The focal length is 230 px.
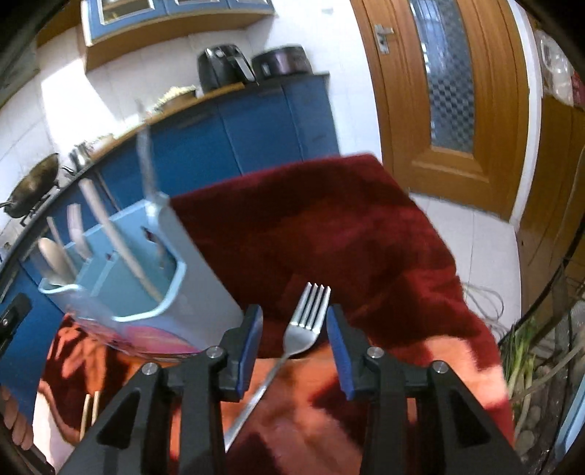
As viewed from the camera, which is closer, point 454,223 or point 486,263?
point 486,263

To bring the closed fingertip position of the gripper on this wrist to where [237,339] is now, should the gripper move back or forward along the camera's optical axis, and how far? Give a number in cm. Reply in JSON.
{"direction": "back", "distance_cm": 4.1}

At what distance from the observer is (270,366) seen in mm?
131

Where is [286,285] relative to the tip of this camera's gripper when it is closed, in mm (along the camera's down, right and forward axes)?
(-10, -6, 56)

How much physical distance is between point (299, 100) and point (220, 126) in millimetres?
493

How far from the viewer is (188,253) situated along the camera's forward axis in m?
0.12

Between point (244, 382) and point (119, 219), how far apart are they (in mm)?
139

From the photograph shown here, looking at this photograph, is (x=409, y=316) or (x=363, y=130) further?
(x=363, y=130)

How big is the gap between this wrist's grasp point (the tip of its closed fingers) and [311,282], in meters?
0.05

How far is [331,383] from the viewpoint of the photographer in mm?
111

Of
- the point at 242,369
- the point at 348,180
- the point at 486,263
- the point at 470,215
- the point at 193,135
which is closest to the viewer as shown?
the point at 242,369

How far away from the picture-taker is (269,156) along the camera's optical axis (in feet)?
3.03

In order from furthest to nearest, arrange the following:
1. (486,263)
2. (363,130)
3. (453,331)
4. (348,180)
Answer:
(363,130) → (486,263) → (348,180) → (453,331)

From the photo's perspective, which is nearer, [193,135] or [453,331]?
[453,331]

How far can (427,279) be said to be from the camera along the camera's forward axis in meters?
0.15

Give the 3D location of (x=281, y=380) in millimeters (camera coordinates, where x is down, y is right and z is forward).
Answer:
(77, -7, 120)

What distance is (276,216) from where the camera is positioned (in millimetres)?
256

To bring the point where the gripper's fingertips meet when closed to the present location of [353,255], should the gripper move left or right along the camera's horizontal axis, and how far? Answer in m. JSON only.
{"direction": "right", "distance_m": 0.048}

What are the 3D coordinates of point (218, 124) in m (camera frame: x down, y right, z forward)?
(-0.469, -0.270, 0.685)

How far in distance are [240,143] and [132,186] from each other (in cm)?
44.7

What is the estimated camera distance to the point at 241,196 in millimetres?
329

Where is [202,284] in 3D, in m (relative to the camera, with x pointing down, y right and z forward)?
(0.020, -0.059, 0.136)

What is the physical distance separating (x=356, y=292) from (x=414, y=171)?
1263mm

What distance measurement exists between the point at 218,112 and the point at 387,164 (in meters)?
1.01

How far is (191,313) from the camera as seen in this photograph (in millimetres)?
120

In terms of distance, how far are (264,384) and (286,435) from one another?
3.6cm

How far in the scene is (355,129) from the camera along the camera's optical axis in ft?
3.86
